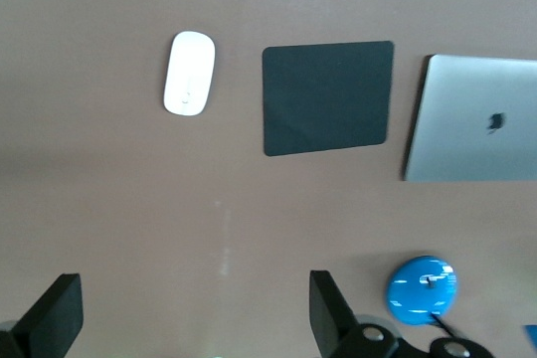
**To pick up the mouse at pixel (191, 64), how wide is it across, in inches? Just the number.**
2.3

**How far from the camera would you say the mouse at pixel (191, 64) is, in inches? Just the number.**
20.0

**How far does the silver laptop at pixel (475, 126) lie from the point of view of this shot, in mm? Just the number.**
639

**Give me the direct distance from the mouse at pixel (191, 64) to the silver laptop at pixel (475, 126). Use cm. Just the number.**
48.9

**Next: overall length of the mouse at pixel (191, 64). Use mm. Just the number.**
112

